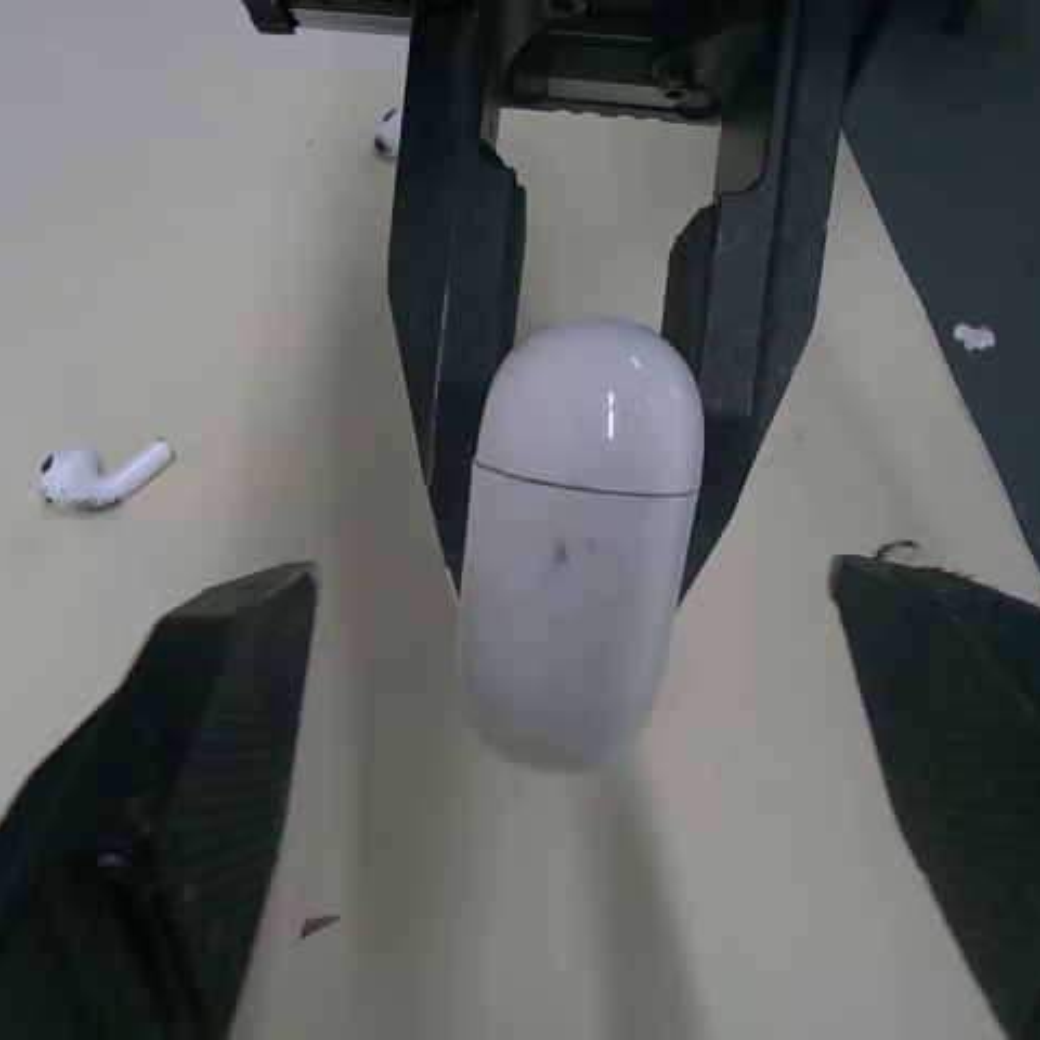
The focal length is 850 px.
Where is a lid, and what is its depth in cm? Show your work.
Location: (592, 410)
Edges: (489, 393), (701, 414)
Apparent size = √((701 - 489)² + (414 - 393)²) = 213 px
True size ≈ 2.2 cm
Distance = focal length · true size / apparent size = 850 · 2.2 / 213 = 8.8 cm
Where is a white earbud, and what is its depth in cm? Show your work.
Location: (72, 482)
Edges: (39, 483), (160, 471)
Apparent size = √((160 - 39)² + (483 - 471)²) = 122 px
True size ≈ 2.9 cm
Distance = focal length · true size / apparent size = 850 · 2.9 / 122 = 20.2 cm
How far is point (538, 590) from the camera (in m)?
0.081
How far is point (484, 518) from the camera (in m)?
0.085
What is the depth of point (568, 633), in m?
0.082
